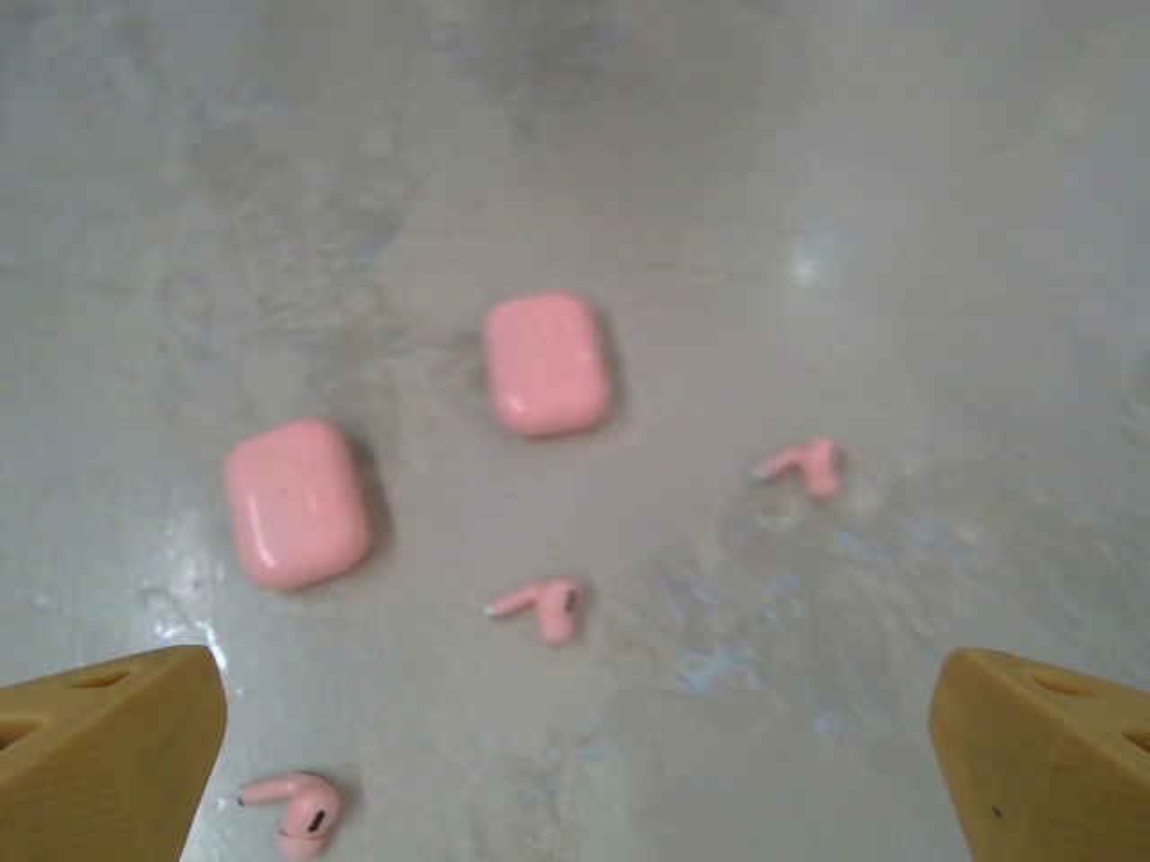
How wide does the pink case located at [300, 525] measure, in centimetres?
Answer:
~4.3 centimetres
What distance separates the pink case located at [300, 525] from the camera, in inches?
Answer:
~9.6 inches
